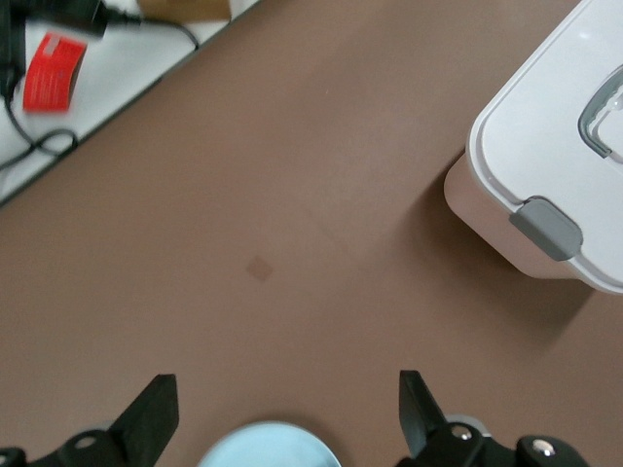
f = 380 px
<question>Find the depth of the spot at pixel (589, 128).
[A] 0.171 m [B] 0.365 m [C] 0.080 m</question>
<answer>B</answer>
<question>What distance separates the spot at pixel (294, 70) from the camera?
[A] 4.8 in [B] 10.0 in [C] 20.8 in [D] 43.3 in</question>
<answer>C</answer>
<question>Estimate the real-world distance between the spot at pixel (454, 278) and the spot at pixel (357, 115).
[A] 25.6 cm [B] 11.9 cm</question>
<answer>A</answer>
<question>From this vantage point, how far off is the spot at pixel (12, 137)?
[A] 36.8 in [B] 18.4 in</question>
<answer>B</answer>
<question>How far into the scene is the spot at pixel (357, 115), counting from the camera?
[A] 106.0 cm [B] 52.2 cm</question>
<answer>B</answer>
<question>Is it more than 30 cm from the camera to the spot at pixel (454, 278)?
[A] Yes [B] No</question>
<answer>A</answer>
